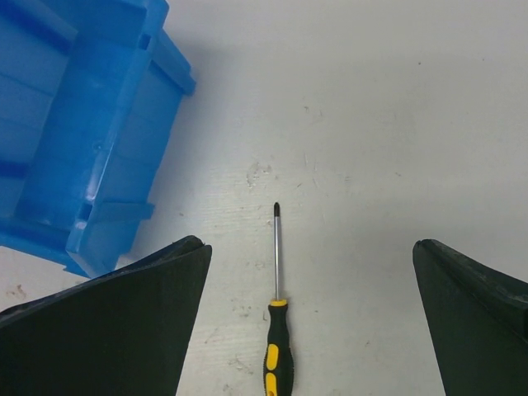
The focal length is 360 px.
Input: Is the bin @ (68, 124) at a distance of less than 10 inches from the tips of the gripper fingers? Answer yes or no.
Output: no
Input: Are my fingertips within 20 inches of the screwdriver @ (276, 308)? Answer yes or no.
Output: yes
